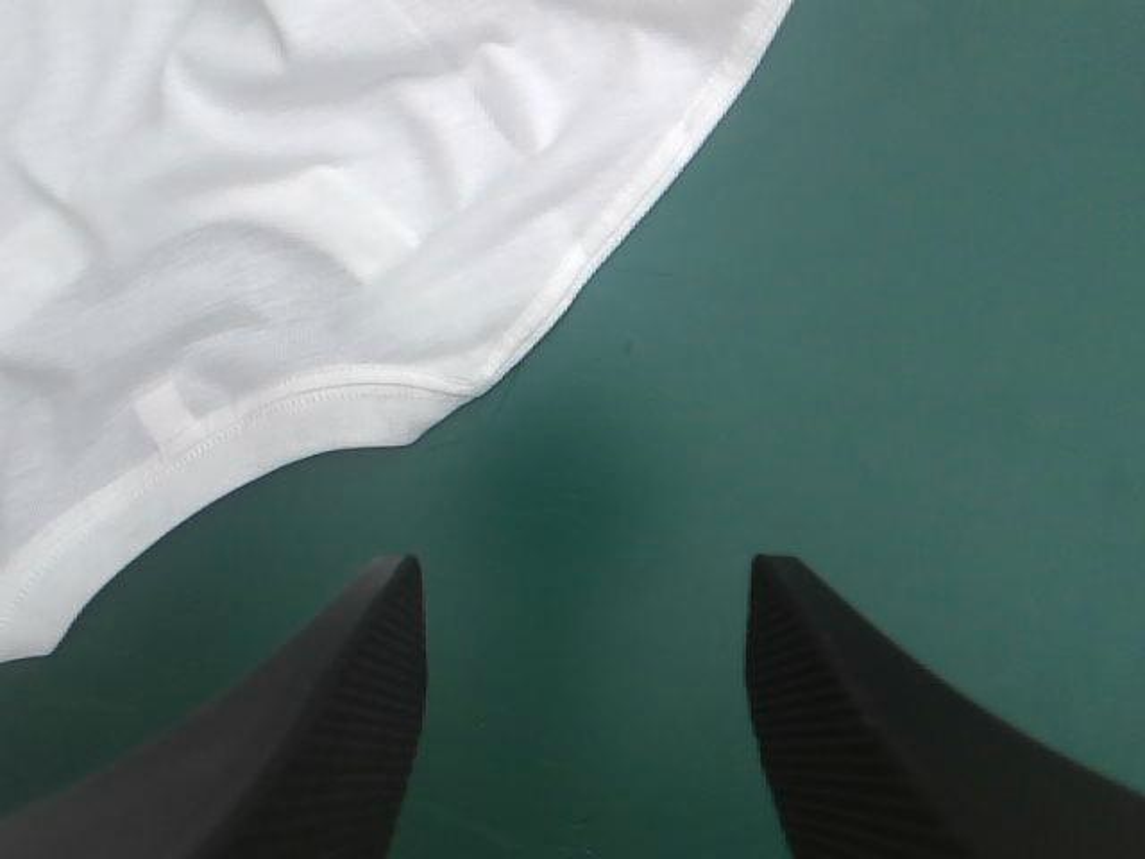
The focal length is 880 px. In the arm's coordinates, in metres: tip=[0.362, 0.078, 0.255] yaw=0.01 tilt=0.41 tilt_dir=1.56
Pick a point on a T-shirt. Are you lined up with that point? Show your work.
T-shirt: pixel (296, 222)
Where the gripper would land: (566, 510)
Error right in the image ~ -0.086 m
Error up in the image ~ 0.089 m
Image right, in the arm's axes = (cos(yaw), sin(yaw)) = (cos(0.01), sin(0.01)) = (1.000, 0.010)
Image up, in the arm's axes = (-sin(yaw), cos(yaw)) = (-0.010, 1.000)
Move = error right * image right + error up * image up = -0.086 * (1.000, 0.010) + 0.089 * (-0.010, 1.000) = (-0.087, 0.088) m
Target = tip + move = (0.362, 0.078) + (-0.087, 0.088) = (0.275, 0.166) m
Distance to move = sqrt((-0.087)**2 + 0.088**2) = 0.124 m
Lined up (within 0.02 m)? 0.124 >= 0.02, so no
